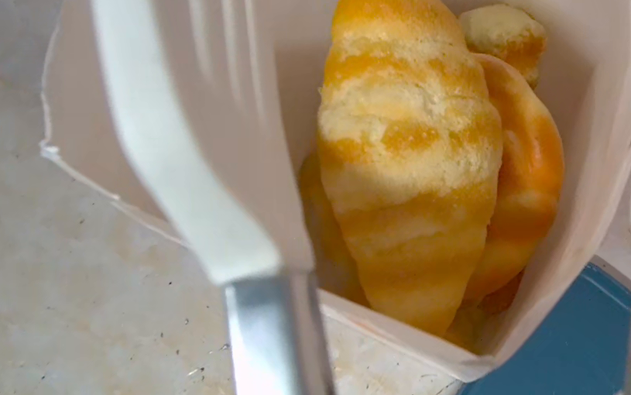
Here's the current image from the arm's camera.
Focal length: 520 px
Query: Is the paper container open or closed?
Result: It is open, so its contents can be seen.
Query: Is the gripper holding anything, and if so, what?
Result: Nothing that can be seen
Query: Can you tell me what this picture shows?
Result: A pale gripper finger is in front of an open white paper container of golden baked goods, on a light speckled surface with a blue object in the corner.
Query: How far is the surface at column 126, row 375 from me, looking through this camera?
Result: 15.8 inches
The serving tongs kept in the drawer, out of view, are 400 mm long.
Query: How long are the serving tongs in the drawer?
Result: 400 mm
